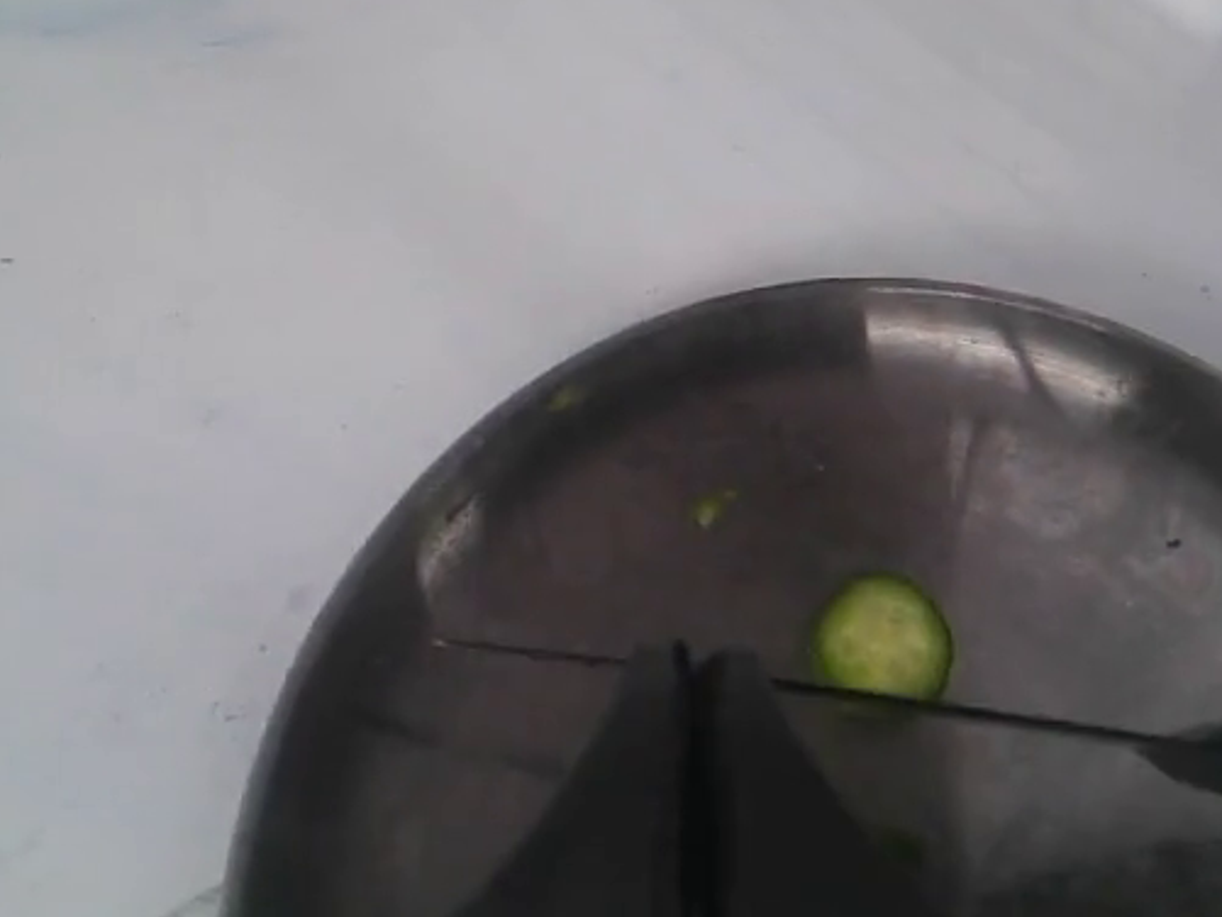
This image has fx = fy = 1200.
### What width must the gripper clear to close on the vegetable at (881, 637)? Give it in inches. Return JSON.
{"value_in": 1.1}

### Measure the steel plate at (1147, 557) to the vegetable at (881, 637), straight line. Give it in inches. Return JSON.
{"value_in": 2.8}

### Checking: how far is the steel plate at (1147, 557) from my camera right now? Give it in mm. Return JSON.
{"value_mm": 265}

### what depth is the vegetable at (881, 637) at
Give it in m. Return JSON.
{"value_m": 0.236}

